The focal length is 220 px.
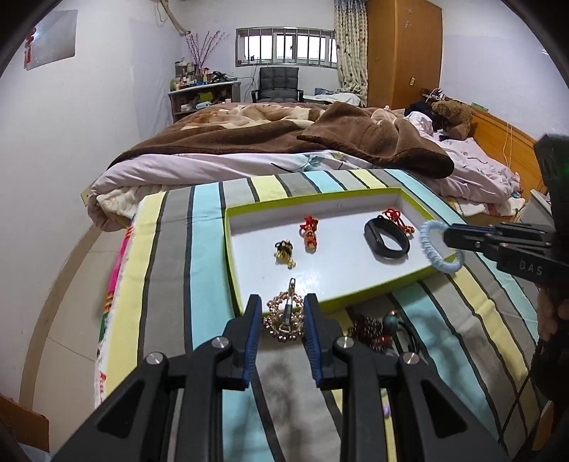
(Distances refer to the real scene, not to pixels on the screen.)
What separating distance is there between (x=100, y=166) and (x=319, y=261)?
153.6 centimetres

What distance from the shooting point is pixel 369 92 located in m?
1.865

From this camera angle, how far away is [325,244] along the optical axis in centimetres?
26.1

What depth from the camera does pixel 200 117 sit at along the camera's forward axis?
86.3cm

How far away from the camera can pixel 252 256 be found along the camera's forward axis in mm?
248

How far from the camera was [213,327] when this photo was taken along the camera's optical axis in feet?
0.599

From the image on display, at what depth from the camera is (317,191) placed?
0.347m

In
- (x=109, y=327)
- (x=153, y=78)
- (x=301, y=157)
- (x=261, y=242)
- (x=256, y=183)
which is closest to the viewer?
(x=109, y=327)

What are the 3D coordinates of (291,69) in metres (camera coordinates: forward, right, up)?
(1.865, 0.110, 1.958)

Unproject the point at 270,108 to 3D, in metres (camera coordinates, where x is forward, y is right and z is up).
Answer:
(1.033, -0.059, 0.746)

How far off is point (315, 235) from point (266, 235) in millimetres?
60

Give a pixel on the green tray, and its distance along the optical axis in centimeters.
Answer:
(359, 296), 18.6 centimeters

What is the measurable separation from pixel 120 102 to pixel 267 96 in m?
1.574

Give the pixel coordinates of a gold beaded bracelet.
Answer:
(285,318)

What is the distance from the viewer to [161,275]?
0.223 meters

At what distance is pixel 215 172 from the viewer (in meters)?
0.526

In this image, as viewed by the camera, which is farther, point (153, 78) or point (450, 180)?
point (153, 78)

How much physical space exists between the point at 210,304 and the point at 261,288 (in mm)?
54

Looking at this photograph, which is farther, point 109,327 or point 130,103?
point 130,103
